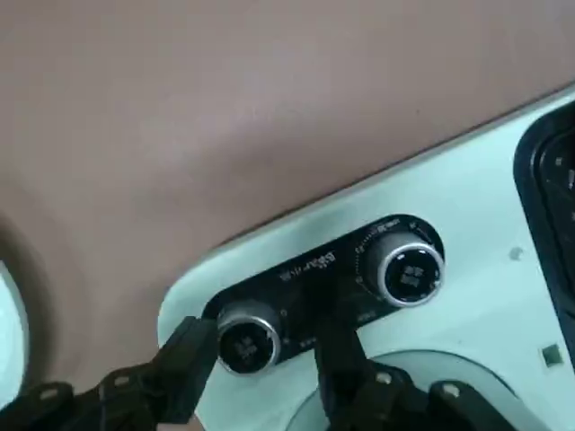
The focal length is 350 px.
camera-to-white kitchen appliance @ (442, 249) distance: 17 cm.
